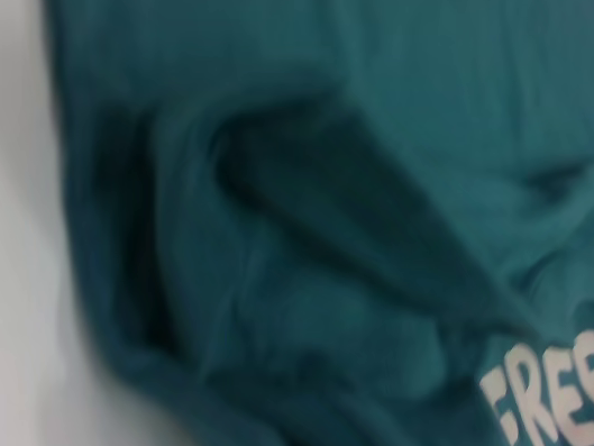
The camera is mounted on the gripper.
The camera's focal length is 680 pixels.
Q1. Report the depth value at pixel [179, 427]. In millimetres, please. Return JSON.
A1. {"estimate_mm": 200}

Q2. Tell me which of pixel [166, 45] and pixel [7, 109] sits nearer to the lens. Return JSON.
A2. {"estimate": "pixel [7, 109]"}

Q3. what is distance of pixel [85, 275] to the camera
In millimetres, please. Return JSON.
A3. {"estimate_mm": 191}

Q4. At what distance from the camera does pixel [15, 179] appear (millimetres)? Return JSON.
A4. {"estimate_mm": 184}

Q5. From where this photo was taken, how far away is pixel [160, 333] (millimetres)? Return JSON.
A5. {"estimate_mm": 209}

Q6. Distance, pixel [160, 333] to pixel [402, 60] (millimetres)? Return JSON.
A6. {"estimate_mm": 200}

